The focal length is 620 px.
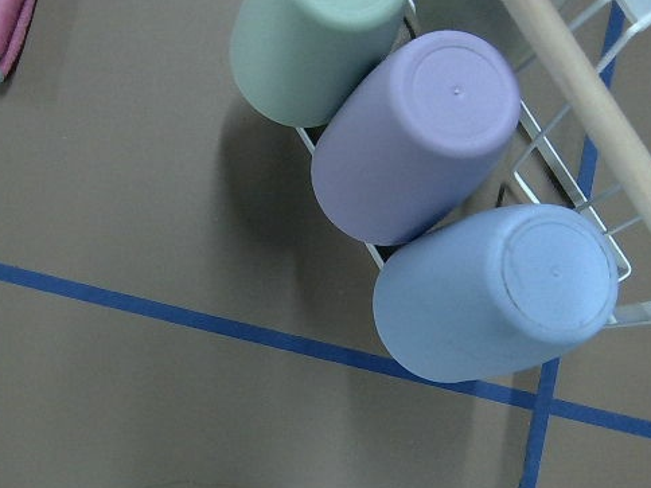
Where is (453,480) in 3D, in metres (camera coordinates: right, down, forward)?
(0.077, 0.141, 0.368)

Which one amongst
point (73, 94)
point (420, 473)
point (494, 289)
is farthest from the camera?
point (73, 94)

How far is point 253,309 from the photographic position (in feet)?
1.240

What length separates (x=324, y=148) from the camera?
0.304 m

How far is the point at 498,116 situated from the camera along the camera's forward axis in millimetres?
240

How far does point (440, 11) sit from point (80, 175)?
0.234 metres

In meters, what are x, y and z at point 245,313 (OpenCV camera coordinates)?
(-0.049, 0.043, 0.377)

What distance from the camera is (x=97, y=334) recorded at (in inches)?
14.56

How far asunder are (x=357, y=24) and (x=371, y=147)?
4.8 cm

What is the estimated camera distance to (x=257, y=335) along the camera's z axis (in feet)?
1.232

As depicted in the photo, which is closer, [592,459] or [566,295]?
[566,295]

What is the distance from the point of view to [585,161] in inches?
16.03

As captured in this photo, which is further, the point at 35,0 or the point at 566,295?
the point at 35,0

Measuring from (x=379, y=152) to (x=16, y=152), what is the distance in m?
0.254

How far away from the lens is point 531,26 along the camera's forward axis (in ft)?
0.768

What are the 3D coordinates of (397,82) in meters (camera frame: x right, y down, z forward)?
(0.027, -0.061, 0.239)

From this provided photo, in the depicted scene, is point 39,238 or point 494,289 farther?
point 39,238

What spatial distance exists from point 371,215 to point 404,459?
16.2 cm

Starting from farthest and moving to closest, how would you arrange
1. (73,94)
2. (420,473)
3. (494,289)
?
(73,94) > (420,473) > (494,289)

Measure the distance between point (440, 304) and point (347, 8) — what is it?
4.81 inches

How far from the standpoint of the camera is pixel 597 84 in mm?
229

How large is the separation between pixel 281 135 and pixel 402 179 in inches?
6.24

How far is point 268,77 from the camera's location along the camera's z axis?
0.297 meters
